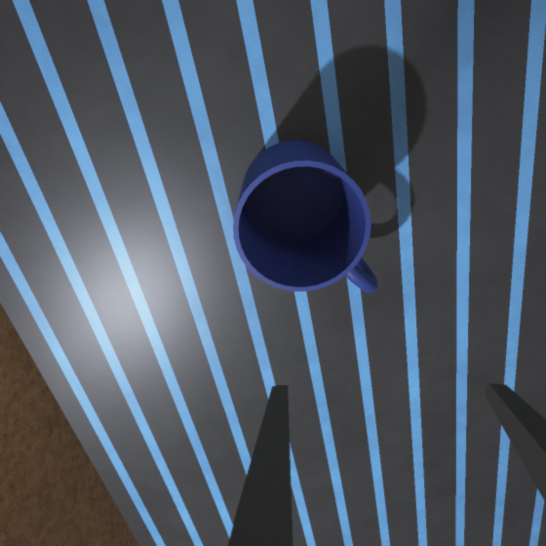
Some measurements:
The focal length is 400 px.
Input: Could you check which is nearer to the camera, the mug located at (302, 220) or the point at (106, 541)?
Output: the mug located at (302, 220)
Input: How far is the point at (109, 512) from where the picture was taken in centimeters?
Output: approximately 84.7 centimeters
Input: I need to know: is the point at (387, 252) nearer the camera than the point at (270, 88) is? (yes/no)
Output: no
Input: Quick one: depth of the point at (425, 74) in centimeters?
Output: approximately 26.2 centimeters
